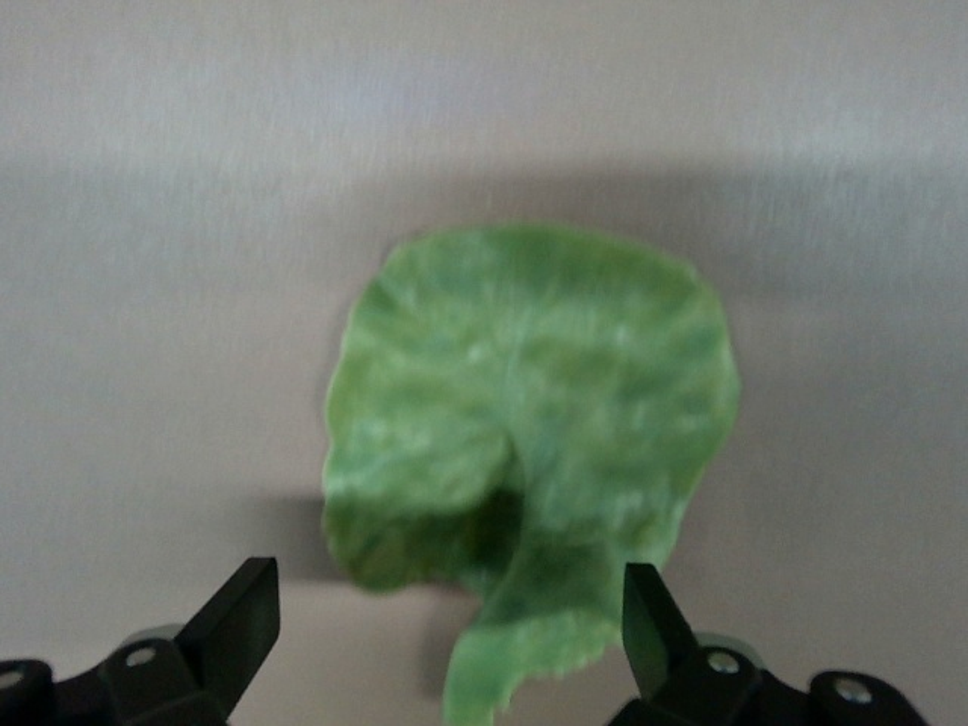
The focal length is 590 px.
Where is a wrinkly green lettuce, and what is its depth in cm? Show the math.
Position in the image: (530, 410)
Endpoints: (330, 381), (674, 546)
Apparent span = sqrt((674 - 330)**2 + (546 - 381)**2) = 382 px
Actual span ~ 10.5 cm
Distance = focal length * actual span / apparent span = 590 * 10.5 / 382 = 16.2 cm
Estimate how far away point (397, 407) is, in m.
0.15
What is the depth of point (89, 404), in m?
0.16
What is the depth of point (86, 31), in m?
0.13
